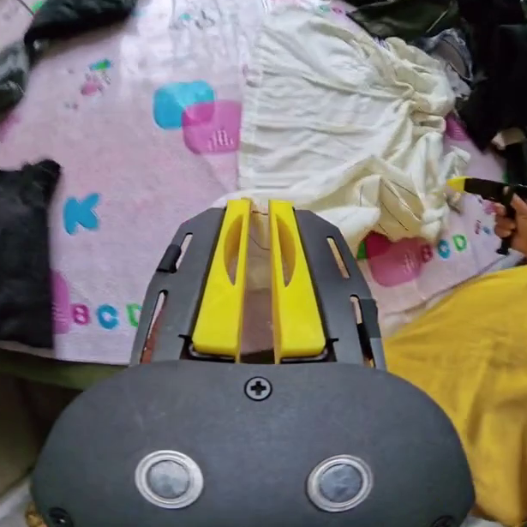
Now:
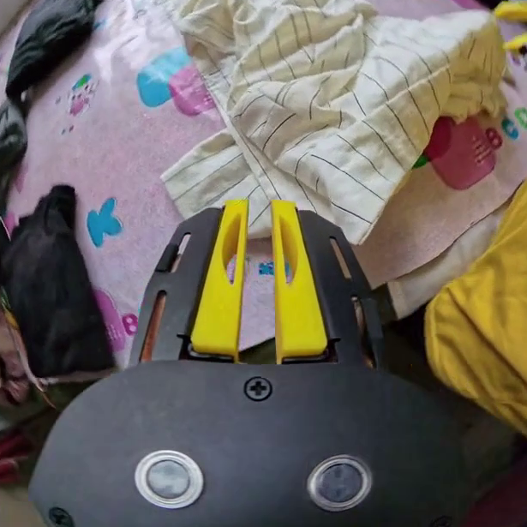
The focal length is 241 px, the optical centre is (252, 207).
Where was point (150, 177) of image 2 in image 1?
[139, 191]
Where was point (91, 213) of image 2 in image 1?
[71, 199]
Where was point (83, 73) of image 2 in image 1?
[104, 57]
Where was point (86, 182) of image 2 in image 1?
[75, 168]
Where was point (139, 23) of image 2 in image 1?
[173, 36]
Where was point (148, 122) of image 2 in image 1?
[153, 140]
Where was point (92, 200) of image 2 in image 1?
[76, 187]
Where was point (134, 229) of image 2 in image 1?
[110, 231]
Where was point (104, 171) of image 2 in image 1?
[97, 166]
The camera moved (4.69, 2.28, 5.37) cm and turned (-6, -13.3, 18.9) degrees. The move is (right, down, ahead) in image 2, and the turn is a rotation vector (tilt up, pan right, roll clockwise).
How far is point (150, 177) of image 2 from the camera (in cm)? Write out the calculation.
Match in image 1: (139, 191)
Lens distortion: too large to triangulate
Depth by eye ≈ 30.8 cm
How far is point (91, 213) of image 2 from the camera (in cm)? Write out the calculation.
Match in image 1: (71, 199)
Lens distortion: too large to triangulate
Depth by eye ≈ 32.3 cm
